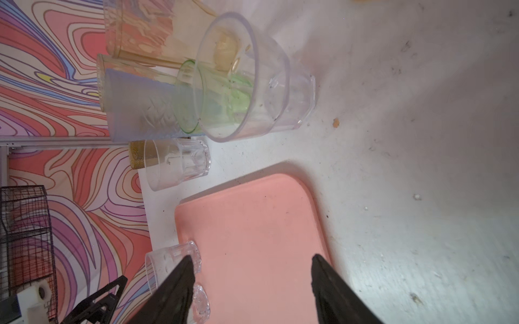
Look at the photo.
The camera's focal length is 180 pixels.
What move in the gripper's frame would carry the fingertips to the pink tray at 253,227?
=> Right 0.3 in / down 4.0 in / forward 4.9 in
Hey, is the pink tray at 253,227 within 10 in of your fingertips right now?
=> Yes
